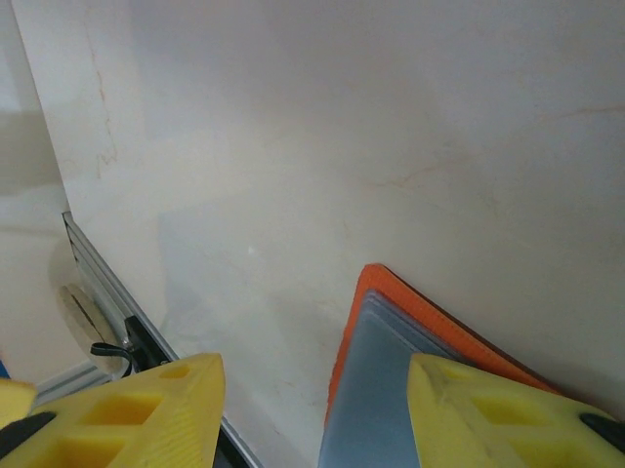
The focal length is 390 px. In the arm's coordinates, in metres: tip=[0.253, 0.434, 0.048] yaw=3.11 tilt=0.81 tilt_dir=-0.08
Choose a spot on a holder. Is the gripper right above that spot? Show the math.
Holder: pixel (391, 361)
Spot straight below the gripper: (386, 321)
Offset right in the image ≈ 0.004 m
Offset up in the image ≈ -0.012 m
Image right, in the arm's axes = (cos(yaw), sin(yaw)) = (cos(3.11), sin(3.11)) = (-1.000, 0.032)
Image up, in the arm's axes = (-sin(yaw), cos(yaw)) = (-0.032, -1.000)
Move = offset right × image right + offset up × image up = 0.004 × (-1.000, 0.032) + (-0.012) × (-0.032, -1.000) = (-0.004, 0.012) m
New position = tip + move = (0.253, 0.434) + (-0.004, 0.012) = (0.249, 0.446) m
Length of the move = √((-0.004)² + 0.012²) = 0.013 m
Lined up (within 0.02 m)? 0.013 < 0.02, so yes
